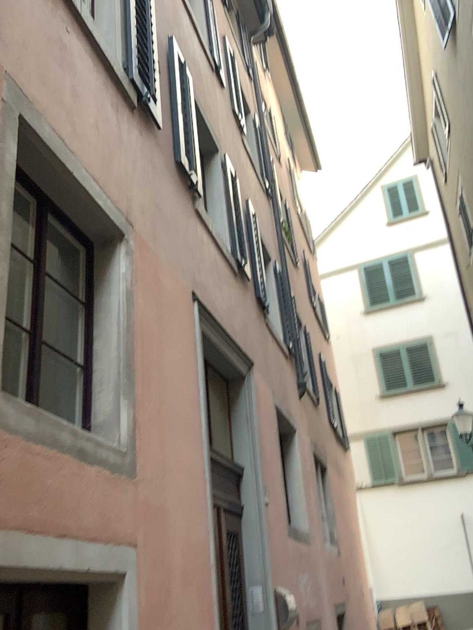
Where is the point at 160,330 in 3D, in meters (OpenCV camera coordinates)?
(-0.47, 0.09, 3.99)

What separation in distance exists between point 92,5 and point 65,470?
11.0 ft

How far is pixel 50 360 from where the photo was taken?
3569 mm

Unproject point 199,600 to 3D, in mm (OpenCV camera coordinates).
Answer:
(-217, 1661, 3802)

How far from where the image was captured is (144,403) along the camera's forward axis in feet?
11.7

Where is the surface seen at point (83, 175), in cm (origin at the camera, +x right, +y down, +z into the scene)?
(-76, -70, 324)

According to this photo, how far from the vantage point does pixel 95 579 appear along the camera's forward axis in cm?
271

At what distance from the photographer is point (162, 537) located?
3467mm

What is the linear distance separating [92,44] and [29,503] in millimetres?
2732

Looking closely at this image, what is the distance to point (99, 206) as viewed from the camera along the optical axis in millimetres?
3458

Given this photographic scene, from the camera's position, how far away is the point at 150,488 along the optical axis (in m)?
3.44

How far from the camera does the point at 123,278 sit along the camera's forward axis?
12.1 ft

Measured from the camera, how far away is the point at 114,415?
3284 millimetres

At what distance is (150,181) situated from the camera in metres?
4.43
